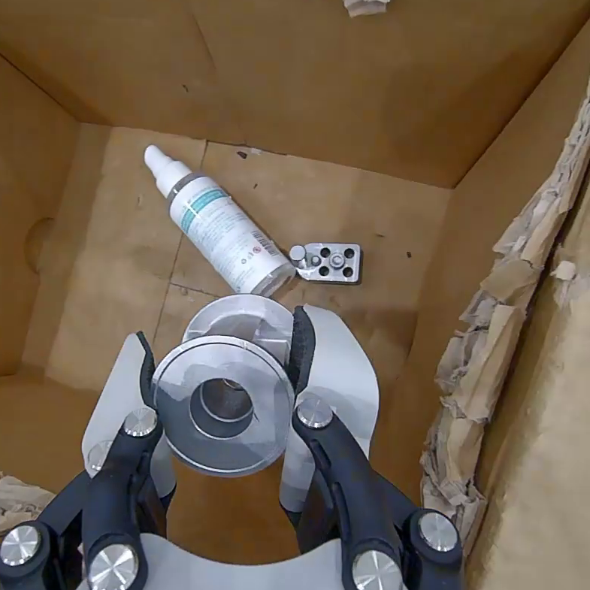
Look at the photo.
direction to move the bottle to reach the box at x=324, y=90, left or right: right
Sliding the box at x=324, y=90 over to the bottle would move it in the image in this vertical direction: down.
